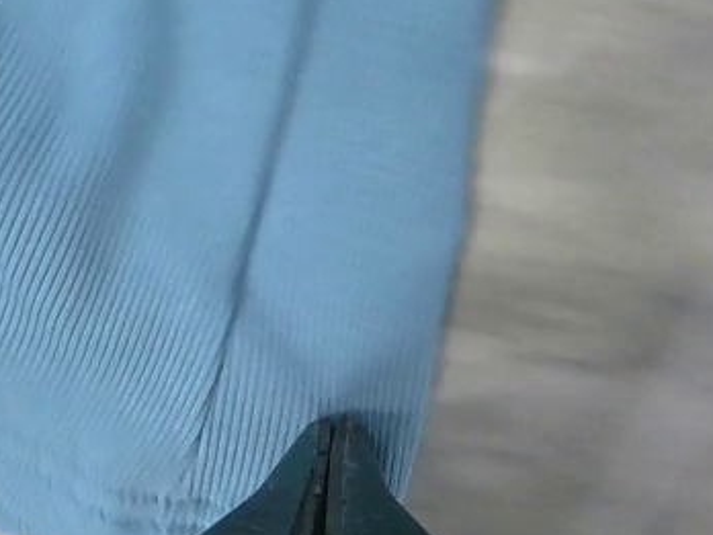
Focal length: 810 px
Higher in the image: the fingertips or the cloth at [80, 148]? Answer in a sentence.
In the image, the cloth at [80, 148] appears higher than the fingertips.
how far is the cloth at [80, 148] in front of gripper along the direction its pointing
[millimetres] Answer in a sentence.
In the gripper's forward direction, the gap from the tips to the cloth at [80, 148] measures 29 millimetres.
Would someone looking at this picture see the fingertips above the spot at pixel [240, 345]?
No.
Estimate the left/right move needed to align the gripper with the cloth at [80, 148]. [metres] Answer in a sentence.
Seen from the wrist camera, the cloth at [80, 148] is offset from the fingertips by 0.04 metres left.
